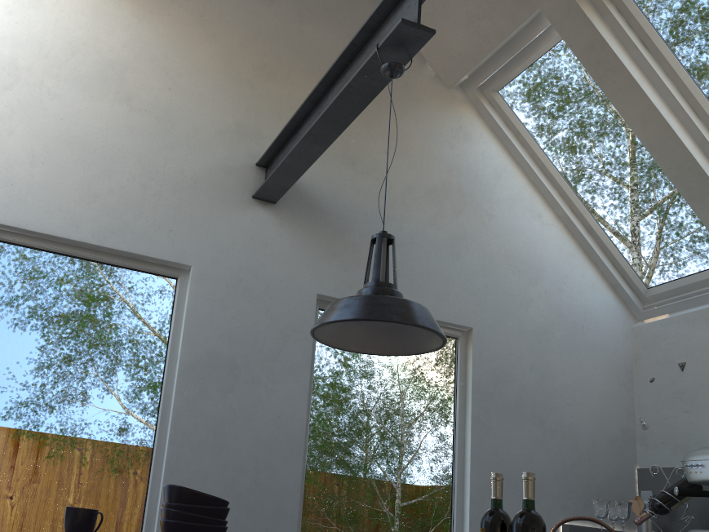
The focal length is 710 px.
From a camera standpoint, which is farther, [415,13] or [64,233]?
[64,233]

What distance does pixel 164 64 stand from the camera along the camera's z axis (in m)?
3.82

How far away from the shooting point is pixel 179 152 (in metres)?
3.71

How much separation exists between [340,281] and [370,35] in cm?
144

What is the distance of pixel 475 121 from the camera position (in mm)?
4695

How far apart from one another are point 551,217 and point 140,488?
304 centimetres

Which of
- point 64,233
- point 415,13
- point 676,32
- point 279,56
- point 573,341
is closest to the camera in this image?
point 415,13

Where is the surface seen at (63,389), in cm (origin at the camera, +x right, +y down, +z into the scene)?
(-137, 58, 318)

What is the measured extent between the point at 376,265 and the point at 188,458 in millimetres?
1558

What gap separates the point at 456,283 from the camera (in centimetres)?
426

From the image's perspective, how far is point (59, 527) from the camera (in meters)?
3.00

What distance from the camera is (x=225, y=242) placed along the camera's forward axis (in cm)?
368

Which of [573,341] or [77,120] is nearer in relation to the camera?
[77,120]

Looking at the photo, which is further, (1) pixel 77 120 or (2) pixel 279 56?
(2) pixel 279 56

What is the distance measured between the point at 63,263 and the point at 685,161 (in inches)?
125

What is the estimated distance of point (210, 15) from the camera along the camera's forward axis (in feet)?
13.3

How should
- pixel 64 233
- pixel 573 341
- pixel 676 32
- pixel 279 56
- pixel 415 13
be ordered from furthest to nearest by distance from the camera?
pixel 573 341 > pixel 279 56 > pixel 676 32 > pixel 64 233 > pixel 415 13

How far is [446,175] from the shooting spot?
14.6 ft

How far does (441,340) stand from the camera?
2.31m

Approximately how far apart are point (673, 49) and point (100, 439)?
3393mm

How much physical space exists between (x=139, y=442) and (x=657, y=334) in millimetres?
3158

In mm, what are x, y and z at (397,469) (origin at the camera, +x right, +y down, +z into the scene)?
(221, 1091, 3821)

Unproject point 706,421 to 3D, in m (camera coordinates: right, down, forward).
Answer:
(1.90, 0.86, 4.14)
